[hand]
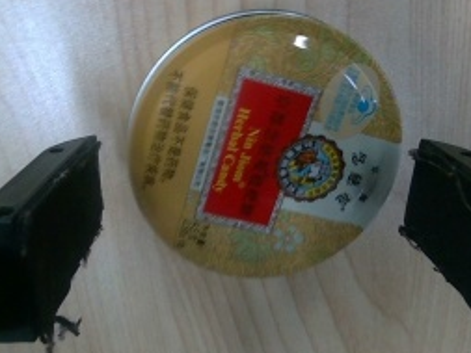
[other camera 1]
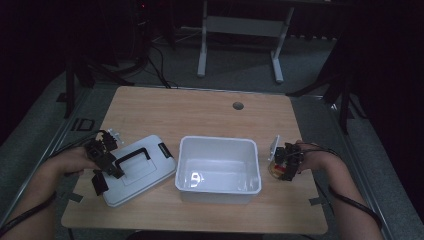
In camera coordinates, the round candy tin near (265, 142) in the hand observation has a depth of 4.0 inches.
